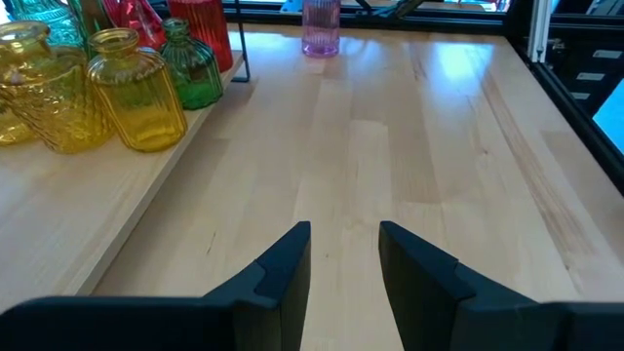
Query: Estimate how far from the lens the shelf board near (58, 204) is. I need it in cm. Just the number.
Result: 25.2
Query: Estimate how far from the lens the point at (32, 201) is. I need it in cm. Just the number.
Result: 25.3
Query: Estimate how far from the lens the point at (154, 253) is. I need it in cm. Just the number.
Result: 27.3
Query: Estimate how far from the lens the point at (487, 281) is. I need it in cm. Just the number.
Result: 6.5
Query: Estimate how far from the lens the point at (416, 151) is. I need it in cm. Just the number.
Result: 36.3
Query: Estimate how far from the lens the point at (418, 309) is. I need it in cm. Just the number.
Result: 7.4
